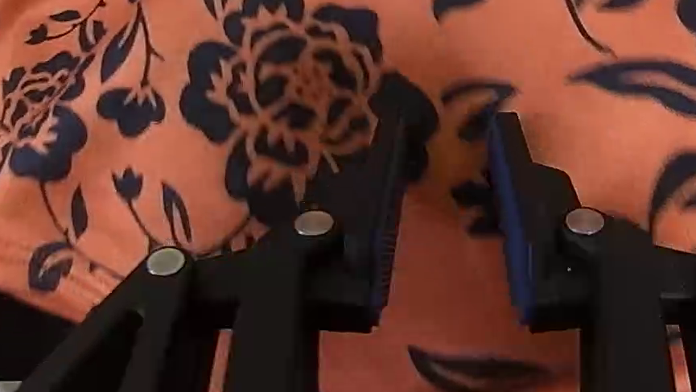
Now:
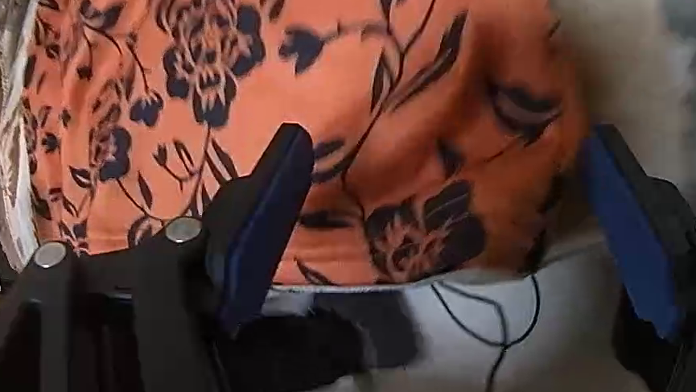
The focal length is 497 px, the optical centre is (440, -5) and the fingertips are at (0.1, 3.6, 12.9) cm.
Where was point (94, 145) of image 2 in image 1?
[16, 96]
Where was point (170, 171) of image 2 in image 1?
[136, 217]
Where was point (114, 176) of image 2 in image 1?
[37, 175]
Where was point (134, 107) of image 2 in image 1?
[111, 94]
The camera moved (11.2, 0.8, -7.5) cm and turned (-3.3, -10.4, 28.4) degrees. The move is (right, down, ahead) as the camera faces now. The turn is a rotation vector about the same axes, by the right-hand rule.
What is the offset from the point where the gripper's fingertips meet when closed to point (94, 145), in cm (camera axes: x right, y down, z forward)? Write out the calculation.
Match in image 1: (16, 96)
Lens distortion: too large to triangulate
Depth ≈ 25.2 cm
Right of the camera ≈ -22.3 cm
Down from the camera ≈ 9.6 cm
From the fingertips = (right, down, depth) - fingertips = (-22.3, 9.6, 25.2) - (0.1, 3.6, 12.9) = (-22.4, 6.0, 12.3) cm
Between the fingers? no
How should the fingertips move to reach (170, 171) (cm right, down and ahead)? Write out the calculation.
Match in image 1: (136, 217)
Lens distortion: too large to triangulate
Depth ≈ 20.8 cm
Right of the camera ≈ -13.4 cm
Down from the camera ≈ 8.7 cm
From the fingertips = (right, down, depth) - fingertips = (-13.4, 8.7, 20.8) - (0.1, 3.6, 12.9) = (-13.5, 5.1, 7.9) cm
Between the fingers? no
